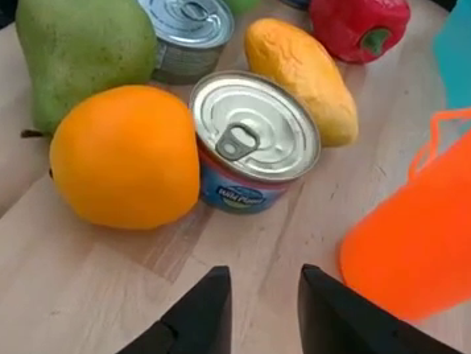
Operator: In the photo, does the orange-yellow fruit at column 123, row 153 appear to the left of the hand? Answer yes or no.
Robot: yes
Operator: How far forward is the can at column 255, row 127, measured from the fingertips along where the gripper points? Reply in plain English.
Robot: Along the tool axis, the can at column 255, row 127 sits beyond the tool tip by 165 millimeters.
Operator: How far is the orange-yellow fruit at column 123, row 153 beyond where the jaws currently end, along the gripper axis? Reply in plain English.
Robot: To be level with the orange-yellow fruit at column 123, row 153, the gripper must still advance 88 millimeters.
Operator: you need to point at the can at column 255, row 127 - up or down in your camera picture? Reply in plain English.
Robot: Pointing the TCP at the can at column 255, row 127 means moving it in the image up.
